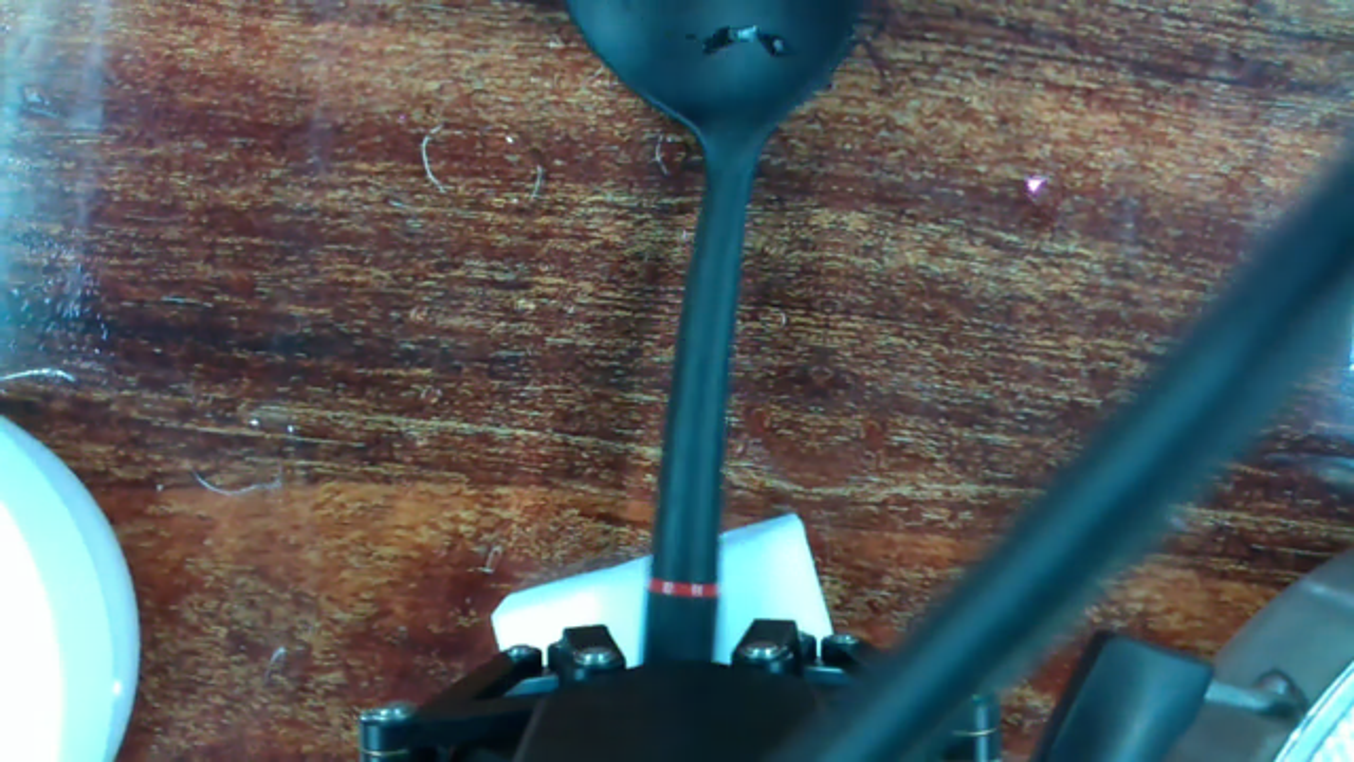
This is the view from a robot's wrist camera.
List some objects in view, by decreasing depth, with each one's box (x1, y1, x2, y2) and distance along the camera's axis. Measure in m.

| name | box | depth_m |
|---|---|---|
| white paper piece | [491, 514, 831, 665] | 0.295 |
| white plate | [0, 417, 140, 762] | 0.247 |

